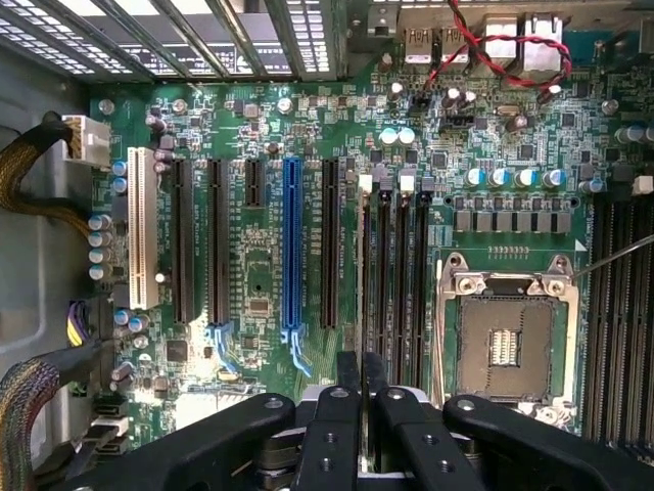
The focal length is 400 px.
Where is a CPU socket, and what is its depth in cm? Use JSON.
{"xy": [507, 338], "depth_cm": 21.6}
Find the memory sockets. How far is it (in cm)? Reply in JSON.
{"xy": [401, 286], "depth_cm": 21.5}
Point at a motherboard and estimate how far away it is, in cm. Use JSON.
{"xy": [254, 276], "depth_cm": 22.2}
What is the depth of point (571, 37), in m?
0.196
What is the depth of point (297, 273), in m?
0.211
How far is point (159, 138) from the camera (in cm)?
21.8
